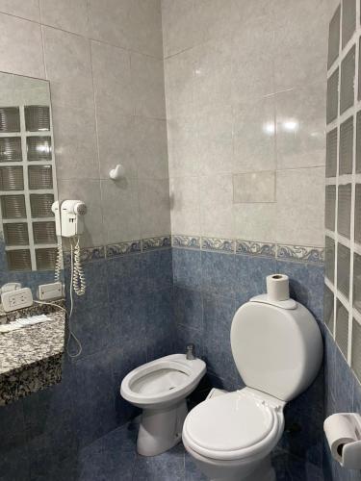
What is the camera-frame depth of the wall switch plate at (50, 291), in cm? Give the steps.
Edges: (37, 293), (64, 289)
Real size across the line of sight: about 13.6 cm
Size in the image = sqrt((64 - 37)^2 + (293 - 289)^2) = 27 px
Focal length: about 350 px
Depth = focal length * real size / size in the image = 350 * 13.6 / 27 = 176.3 cm
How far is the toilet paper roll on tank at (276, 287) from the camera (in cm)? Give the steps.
Edges: (277, 273), (277, 301)
Real size across the line of sight: about 12.5 cm
Size in the image = 301 - 273 = 28 px
Depth = focal length * real size / size in the image = 350 * 12.5 / 28 = 156.2 cm
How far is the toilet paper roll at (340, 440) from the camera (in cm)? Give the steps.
Edges: (341, 412), (341, 466)
Real size across the line of sight: about 13.9 cm
Size in the image = 466 - 412 = 54 px
Depth = focal length * real size / size in the image = 350 * 13.9 / 54 = 90.1 cm
